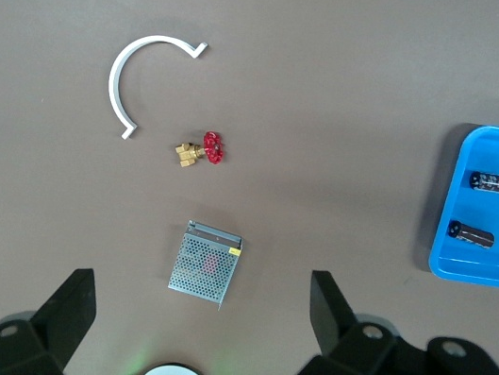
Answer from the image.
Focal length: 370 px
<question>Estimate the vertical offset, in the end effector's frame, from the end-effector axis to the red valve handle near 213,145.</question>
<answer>36 mm up</answer>
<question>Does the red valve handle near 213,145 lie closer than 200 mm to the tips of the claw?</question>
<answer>no</answer>
